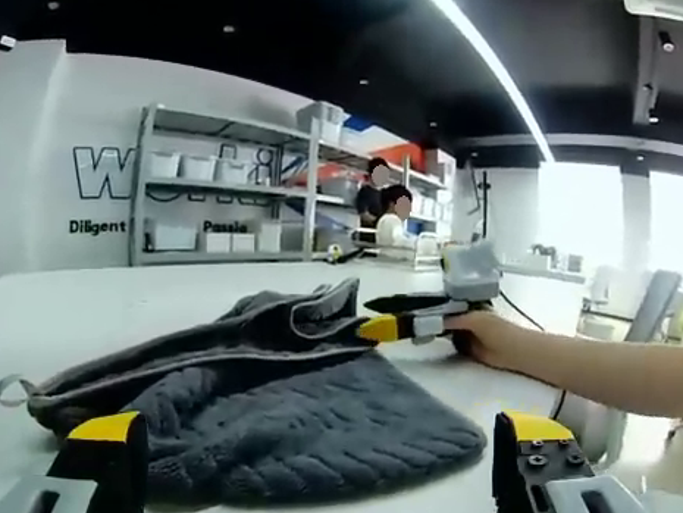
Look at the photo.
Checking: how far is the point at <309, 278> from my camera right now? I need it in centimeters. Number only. 95.1
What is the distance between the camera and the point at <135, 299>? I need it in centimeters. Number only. 51.7
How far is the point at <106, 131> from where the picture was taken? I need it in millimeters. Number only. 1979
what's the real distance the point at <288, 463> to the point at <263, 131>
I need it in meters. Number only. 2.922
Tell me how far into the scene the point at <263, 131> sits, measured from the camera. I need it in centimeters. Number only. 267.5
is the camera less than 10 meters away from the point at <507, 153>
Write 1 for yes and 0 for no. 1
